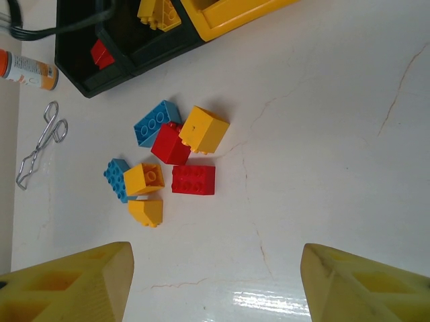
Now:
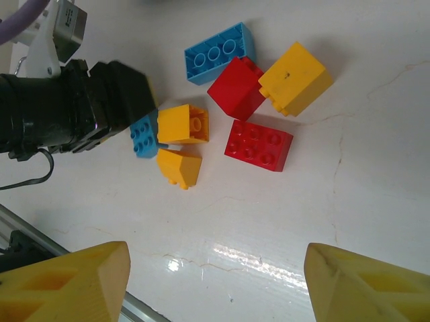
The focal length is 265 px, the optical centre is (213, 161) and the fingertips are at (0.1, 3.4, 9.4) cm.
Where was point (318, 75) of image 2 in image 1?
[210, 123]
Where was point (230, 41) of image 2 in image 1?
[160, 113]
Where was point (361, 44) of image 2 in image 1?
[238, 95]
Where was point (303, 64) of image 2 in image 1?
[200, 119]
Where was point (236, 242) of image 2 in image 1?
[197, 258]
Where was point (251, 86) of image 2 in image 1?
[175, 140]
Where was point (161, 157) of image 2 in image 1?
[130, 206]
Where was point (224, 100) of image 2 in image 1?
[162, 154]
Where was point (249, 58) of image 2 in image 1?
[173, 121]
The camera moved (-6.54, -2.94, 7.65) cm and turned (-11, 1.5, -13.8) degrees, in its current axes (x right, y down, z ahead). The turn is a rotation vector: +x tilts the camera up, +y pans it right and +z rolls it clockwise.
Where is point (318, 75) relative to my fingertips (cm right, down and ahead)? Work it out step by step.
Same point in image 1: (210, 123)
Lens distortion: small
With the camera's turn undone = (210, 123) rotated by (11, -1.5, 13.8) degrees = (219, 69)
Disparity in x = 219 - 318 = -99 px
Pixels from centre = 219 - 213 = 6 px
Depth = (focal length * move right - pixels from centre * move ahead) / disparity = (265 * (-6.54) - 6 * 7.65) / (-99) = (-1733.1 - 45.9) / (-99) = -1779 / (-99) = 18.0 cm
Right of the camera = (x - centre x) * depth / focal length = (318 - 213) * 18.0 / 265 = 7.1 cm
Down from the camera = (y - centre y) * depth / focal length = (75 - 161) * 18.0 / 265 = -5.8 cm
From the fingertips = (right, down, depth) - fingertips = (7.1, -5.8, 18.0) - (0.1, 3.4, 9.4) = (7.0, -9.2, 8.6) cm
If I closed now, would that point be between the fingertips? no
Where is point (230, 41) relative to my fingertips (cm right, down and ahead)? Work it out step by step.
Same point in image 1: (160, 113)
Lens distortion: small
With the camera's turn undone = (160, 113) rotated by (11, -1.5, 13.8) degrees = (170, 45)
Disparity in x = 170 - 230 = -60 px
Pixels from centre = 170 - 213 = -43 px
Depth = (focal length * move right - pixels from centre * move ahead) / disparity = (265 * (-6.54) - (-43) * 7.65) / (-60) = (-1733.1 - (-328.95)) / (-60) = -1404.15 / (-60) = 23.4 cm
Right of the camera = (x - centre x) * depth / focal length = (230 - 213) * 23.4 / 265 = 1.5 cm
Down from the camera = (y - centre y) * depth / focal length = (41 - 161) * 23.4 / 265 = -10.6 cm
From the fingertips = (right, down, depth) - fingertips = (1.5, -10.6, 23.4) - (0.1, 3.4, 9.4) = (1.4, -14.0, 14.0) cm
If I closed now, would that point be between the fingertips? no
